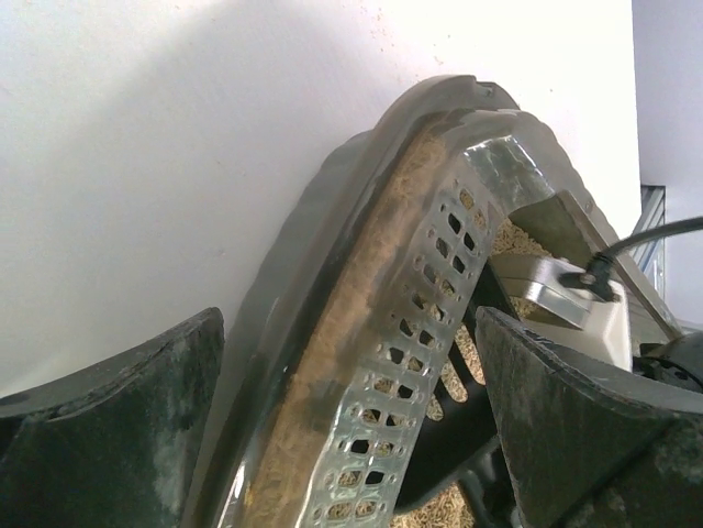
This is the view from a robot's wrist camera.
far object the point at (337,344) vs the point at (672,366) - The point at (672,366)
viewer distance to the point at (461,76) - 155 mm
the point at (326,475)-the point at (611,459) closer to camera - The point at (611,459)
the point at (455,155) camera range - 143 mm
estimated depth of the point at (524,172) - 164 mm
measured distance the point at (611,459) to the point at (524,172) - 117 mm
